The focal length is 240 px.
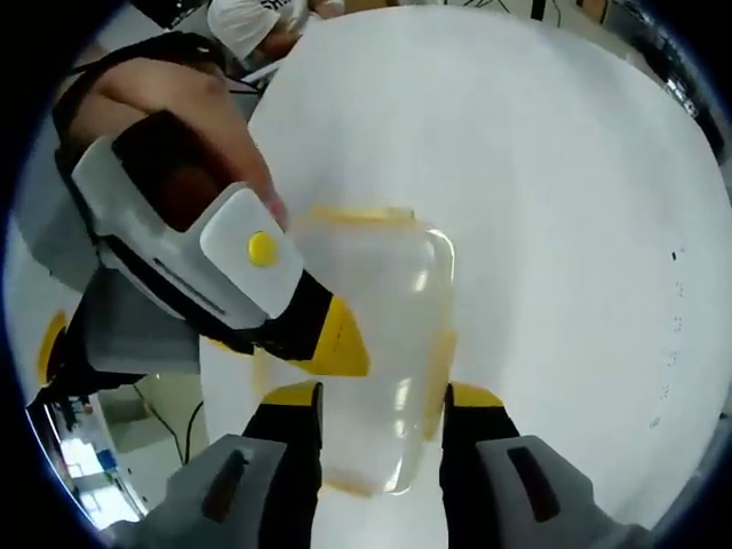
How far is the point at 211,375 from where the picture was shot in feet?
0.79

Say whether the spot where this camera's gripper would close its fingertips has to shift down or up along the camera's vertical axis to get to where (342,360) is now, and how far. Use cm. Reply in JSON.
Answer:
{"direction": "up", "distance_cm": 2.4}

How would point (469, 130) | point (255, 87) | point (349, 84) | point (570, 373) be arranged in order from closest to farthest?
1. point (570, 373)
2. point (469, 130)
3. point (349, 84)
4. point (255, 87)

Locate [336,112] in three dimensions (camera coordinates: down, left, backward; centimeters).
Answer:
(-18.8, 4.3, -22.7)

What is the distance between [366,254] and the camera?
20.0cm

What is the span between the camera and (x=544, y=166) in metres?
0.17

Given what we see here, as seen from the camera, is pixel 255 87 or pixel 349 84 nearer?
pixel 349 84

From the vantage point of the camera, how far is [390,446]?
17.9cm

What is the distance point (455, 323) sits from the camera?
17.8 cm

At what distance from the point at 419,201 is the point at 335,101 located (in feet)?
0.57

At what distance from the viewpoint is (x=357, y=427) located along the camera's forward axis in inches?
7.39

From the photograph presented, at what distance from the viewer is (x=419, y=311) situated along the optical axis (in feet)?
0.61

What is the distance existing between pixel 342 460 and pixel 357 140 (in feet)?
1.04

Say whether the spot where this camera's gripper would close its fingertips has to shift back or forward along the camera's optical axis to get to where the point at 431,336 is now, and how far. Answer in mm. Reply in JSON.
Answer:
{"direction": "forward", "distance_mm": 53}

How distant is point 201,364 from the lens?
246mm

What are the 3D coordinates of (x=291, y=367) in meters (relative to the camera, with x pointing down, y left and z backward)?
(0.084, 0.078, -0.209)

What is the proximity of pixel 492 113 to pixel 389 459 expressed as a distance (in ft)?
1.15

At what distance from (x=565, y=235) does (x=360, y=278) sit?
0.18 m

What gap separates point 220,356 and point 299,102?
13.18 inches

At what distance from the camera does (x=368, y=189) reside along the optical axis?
206 millimetres

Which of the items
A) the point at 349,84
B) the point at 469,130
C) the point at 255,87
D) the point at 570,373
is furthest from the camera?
the point at 255,87

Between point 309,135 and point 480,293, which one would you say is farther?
point 309,135

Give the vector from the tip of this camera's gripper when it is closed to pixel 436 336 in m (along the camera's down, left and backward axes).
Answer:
(-0.010, -0.037, -0.052)

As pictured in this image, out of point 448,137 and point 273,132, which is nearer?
point 448,137

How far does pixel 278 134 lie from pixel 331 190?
0.13m

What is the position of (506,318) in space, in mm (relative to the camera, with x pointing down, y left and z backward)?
(31, -103, -168)

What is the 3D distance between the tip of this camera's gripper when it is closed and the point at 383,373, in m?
0.06
